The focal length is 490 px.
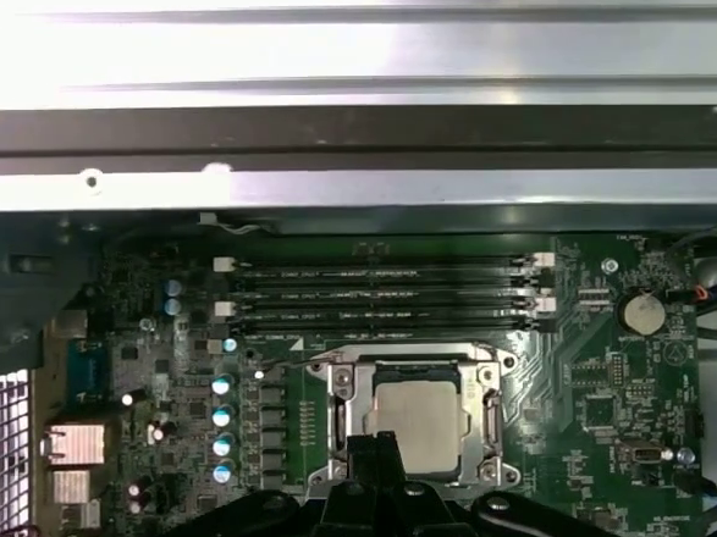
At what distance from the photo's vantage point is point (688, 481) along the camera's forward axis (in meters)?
0.239

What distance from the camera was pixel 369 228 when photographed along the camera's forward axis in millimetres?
230

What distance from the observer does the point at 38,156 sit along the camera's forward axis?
86 mm

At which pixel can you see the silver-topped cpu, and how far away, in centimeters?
(419, 419), 22.8 centimeters

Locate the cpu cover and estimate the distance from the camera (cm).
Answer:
(343,389), 23.2 cm

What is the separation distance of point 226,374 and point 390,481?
5.14 inches

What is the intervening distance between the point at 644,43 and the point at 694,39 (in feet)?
0.092

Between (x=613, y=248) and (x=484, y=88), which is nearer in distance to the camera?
(x=613, y=248)

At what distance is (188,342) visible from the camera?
0.232 meters

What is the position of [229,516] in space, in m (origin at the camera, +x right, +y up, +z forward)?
(-0.026, -0.050, 0.097)

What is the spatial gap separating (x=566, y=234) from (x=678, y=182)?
15.8 centimetres

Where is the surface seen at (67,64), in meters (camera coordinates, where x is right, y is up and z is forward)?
(-0.159, 0.112, 0.257)

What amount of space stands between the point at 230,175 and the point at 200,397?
173 millimetres

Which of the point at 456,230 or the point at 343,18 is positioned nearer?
the point at 456,230

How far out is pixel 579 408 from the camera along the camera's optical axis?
9.47 inches

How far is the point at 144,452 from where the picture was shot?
0.754ft

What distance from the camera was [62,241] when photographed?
0.169 m

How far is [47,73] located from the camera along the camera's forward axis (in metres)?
0.257

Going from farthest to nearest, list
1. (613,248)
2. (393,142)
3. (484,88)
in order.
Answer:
1. (484,88)
2. (613,248)
3. (393,142)
